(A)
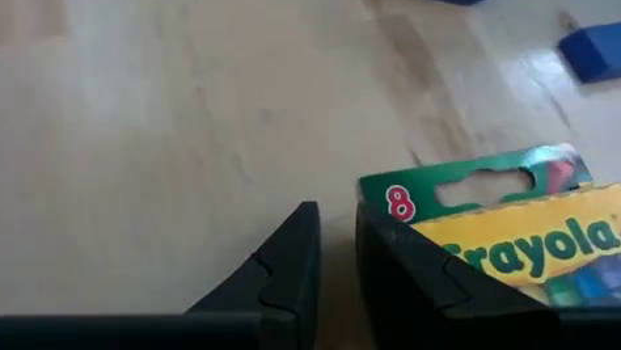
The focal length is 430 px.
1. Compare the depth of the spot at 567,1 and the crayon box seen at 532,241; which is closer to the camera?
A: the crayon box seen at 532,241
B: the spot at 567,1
A
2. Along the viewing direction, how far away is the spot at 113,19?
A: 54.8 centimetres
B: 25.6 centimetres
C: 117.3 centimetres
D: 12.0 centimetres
D
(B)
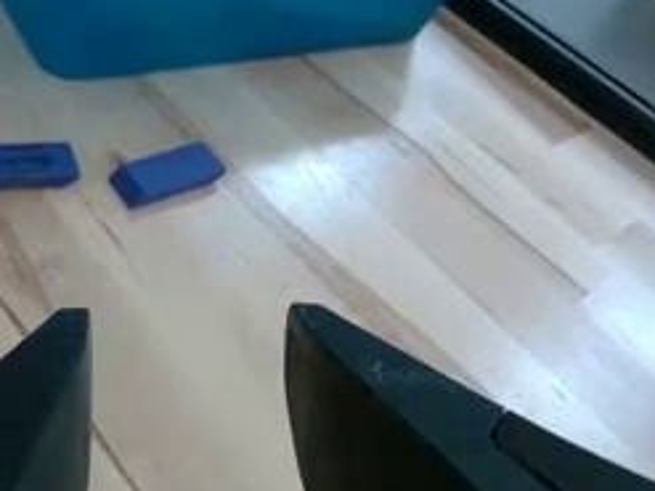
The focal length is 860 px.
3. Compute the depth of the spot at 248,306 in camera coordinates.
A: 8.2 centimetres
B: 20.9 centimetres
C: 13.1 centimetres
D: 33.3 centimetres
D
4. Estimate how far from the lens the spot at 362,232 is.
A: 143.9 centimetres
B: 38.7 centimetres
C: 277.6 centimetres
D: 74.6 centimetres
B
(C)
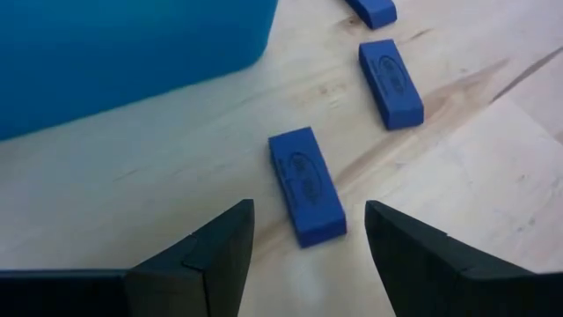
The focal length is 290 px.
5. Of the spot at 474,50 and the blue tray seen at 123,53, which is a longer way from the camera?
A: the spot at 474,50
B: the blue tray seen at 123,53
A
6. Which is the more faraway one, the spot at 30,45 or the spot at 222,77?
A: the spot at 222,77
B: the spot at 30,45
A
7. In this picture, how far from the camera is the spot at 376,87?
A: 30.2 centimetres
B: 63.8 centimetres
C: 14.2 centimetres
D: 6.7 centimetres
C
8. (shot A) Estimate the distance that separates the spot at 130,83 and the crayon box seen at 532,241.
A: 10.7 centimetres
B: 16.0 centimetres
A
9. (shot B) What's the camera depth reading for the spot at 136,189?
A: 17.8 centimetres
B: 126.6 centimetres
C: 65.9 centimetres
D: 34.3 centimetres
D
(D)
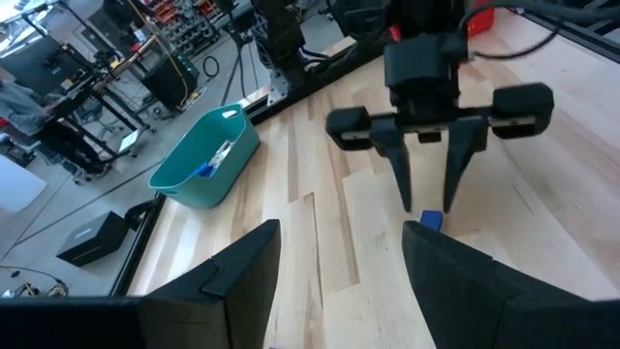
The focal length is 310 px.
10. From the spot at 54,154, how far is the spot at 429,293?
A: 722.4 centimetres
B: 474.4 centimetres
B
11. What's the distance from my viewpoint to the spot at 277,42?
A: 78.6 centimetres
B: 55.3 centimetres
B
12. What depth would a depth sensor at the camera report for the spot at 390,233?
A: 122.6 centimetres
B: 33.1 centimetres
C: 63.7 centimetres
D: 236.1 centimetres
B
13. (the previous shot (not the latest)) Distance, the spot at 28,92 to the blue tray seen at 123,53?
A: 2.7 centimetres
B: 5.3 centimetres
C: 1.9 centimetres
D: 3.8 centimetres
D
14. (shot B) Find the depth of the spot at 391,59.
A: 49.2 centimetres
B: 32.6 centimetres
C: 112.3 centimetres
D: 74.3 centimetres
A
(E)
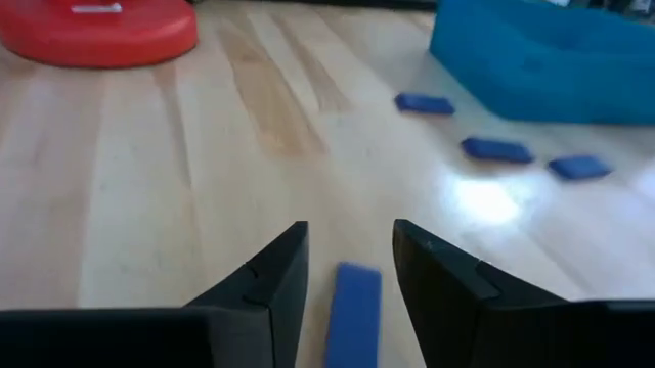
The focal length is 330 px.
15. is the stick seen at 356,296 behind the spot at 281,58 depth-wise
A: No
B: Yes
A
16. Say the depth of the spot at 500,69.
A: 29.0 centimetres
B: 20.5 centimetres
A
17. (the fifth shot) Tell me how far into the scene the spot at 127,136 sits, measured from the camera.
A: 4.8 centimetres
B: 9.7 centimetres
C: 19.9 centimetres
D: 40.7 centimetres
C
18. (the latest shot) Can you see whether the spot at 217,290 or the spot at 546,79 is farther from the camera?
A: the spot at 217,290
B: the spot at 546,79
B
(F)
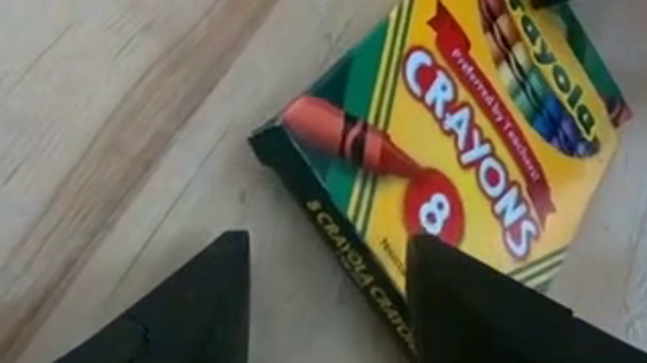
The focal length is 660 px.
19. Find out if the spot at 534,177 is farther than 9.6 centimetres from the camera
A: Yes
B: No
A
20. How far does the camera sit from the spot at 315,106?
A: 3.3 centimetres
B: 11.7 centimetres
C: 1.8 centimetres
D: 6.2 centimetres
B
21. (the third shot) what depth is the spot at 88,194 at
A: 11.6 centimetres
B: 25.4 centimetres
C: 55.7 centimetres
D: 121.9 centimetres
A
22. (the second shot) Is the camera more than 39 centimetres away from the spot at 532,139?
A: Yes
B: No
A
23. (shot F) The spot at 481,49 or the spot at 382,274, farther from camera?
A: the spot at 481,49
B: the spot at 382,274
A
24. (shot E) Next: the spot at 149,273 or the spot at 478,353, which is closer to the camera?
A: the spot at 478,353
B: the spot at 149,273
A
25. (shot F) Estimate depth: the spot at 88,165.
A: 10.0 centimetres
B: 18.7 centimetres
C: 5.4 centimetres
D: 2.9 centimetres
A
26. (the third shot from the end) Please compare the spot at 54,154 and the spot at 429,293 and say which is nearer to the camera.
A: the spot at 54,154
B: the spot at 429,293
B
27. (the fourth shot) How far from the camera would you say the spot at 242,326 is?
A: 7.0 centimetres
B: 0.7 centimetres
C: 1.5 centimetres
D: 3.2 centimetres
A
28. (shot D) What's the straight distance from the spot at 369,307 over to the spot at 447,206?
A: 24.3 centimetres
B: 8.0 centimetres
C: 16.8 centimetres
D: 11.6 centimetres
D
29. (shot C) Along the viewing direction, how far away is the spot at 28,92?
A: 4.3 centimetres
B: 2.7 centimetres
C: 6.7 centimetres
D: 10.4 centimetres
D
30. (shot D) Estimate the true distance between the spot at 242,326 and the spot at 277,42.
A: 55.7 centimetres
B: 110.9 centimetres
A
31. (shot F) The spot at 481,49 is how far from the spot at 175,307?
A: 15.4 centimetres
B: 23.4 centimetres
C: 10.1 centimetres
C
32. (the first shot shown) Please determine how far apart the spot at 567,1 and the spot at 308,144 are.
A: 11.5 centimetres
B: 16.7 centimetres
A
